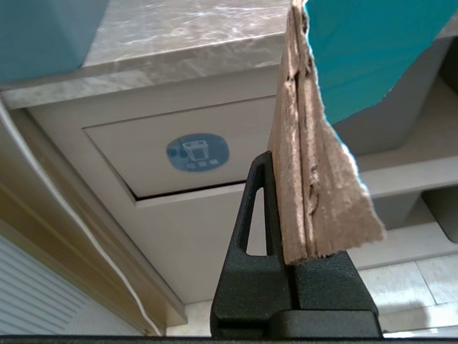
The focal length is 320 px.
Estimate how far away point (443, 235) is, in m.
1.05
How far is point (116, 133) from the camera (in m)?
0.45
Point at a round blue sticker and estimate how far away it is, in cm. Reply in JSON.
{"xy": [198, 151], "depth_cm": 51.4}
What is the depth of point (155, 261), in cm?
76.8
